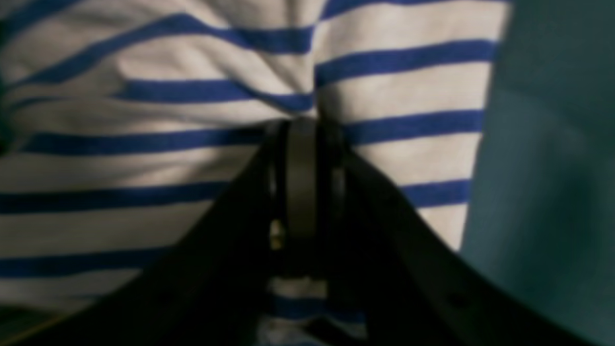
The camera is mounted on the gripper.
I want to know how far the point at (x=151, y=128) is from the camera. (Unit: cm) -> 12 cm
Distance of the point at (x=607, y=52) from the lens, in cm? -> 10 cm
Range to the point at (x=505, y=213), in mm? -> 113 mm
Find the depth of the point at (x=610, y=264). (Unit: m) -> 0.11 m
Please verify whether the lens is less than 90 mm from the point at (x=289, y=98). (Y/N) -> N
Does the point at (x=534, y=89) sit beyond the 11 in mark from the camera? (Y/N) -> N
